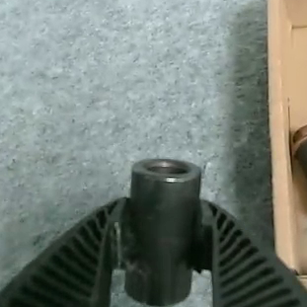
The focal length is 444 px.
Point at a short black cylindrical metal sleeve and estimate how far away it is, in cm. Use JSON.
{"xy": [165, 187], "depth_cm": 11.8}
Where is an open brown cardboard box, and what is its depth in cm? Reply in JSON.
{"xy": [281, 117], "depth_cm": 18.3}
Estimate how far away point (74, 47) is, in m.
0.29
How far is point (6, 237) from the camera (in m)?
0.23
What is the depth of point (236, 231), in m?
0.11
